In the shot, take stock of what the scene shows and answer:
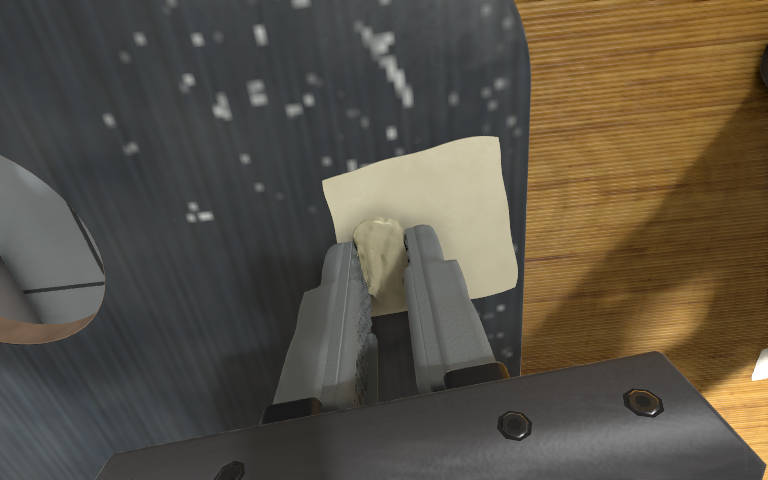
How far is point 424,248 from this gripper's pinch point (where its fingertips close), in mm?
29

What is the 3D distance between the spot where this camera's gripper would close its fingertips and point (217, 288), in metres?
0.074

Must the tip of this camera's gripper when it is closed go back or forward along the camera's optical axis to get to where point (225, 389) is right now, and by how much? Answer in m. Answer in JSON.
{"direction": "forward", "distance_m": 0.041}

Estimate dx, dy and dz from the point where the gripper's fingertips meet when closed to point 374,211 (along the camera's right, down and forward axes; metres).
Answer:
(-0.005, -0.021, -0.001)

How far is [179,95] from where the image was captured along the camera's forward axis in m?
0.133

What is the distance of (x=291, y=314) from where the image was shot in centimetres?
17.5

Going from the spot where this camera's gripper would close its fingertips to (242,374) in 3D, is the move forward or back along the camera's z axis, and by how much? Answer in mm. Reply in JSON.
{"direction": "forward", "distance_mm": 37}

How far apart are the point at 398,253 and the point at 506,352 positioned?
8.3cm

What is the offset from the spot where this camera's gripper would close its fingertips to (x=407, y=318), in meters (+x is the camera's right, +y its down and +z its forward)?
(0.009, 0.025, 0.024)

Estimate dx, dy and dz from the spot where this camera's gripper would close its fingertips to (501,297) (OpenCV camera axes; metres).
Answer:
(0.050, 0.015, 0.020)

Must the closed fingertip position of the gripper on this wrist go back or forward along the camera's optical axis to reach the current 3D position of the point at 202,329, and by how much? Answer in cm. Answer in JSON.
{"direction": "forward", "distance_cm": 2.4}

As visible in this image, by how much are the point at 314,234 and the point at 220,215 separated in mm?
37

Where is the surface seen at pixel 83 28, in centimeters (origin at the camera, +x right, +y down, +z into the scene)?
(-9.4, -6.6, 12.3)

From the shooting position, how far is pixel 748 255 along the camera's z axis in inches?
18.59

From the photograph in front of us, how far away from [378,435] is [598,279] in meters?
0.498

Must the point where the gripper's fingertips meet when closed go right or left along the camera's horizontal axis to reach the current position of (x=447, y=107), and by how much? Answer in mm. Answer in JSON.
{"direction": "right", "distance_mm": 21}

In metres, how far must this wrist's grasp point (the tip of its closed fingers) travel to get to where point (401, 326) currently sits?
0.040

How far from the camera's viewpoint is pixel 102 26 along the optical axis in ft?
0.404

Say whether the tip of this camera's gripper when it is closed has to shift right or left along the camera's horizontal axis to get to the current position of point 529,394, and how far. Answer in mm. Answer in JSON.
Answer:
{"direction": "right", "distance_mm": 21}

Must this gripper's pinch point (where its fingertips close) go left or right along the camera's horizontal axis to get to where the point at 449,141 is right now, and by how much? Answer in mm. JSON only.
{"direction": "right", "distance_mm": 22}
